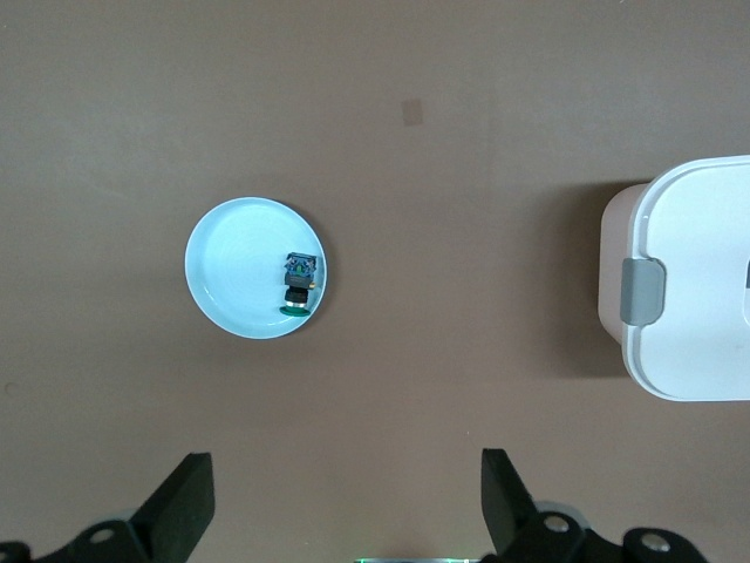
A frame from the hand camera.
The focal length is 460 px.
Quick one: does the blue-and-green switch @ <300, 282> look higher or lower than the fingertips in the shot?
The blue-and-green switch @ <300, 282> is higher in the shot.
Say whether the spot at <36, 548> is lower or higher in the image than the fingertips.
The spot at <36, 548> is lower in the image.
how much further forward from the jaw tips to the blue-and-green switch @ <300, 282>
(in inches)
Approximately 16 in.
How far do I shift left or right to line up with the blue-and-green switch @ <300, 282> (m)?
Looks like 0.09 m left.
